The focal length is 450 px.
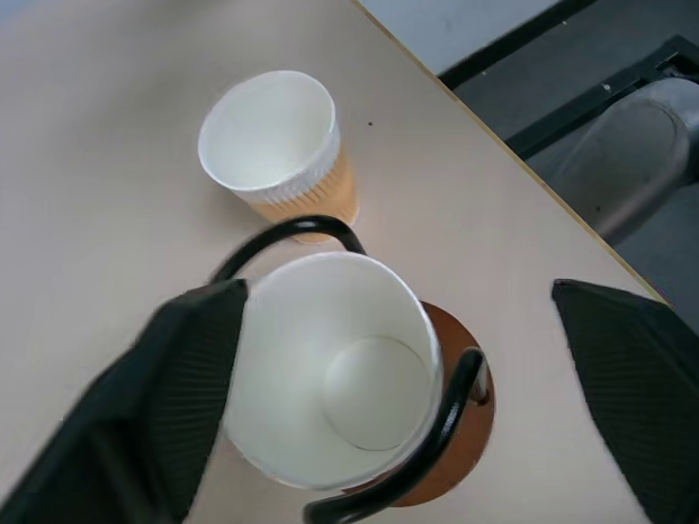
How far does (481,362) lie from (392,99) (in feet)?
0.74

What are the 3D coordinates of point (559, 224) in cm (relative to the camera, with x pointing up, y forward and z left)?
(2.1, 24.5, -11.7)

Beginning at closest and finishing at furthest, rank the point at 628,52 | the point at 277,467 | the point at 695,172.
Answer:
the point at 277,467 < the point at 695,172 < the point at 628,52

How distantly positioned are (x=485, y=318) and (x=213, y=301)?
7.32 inches

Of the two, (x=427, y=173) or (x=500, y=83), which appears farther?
(x=500, y=83)

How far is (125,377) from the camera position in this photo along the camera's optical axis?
6.4cm

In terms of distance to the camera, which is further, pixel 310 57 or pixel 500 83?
pixel 500 83

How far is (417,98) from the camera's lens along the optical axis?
29.8 cm

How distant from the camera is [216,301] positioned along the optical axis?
0.276 ft

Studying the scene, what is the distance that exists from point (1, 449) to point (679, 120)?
52.9cm

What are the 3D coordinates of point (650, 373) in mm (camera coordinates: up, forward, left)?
(-18, 69, -48)

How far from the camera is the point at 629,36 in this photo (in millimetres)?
962

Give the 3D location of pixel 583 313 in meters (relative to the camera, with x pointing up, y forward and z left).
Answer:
(-0.010, 0.089, -0.048)

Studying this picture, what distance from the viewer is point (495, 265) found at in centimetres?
24.7

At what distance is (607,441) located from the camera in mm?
81

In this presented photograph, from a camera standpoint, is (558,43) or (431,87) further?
(558,43)

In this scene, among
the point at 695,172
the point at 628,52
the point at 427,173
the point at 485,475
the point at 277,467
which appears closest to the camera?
the point at 277,467

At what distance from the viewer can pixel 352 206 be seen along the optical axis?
0.27 m

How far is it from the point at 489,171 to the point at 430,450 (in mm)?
194

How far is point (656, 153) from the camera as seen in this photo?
1.112 ft

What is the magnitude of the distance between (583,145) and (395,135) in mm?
204

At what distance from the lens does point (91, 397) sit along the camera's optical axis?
62mm

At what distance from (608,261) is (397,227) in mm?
116
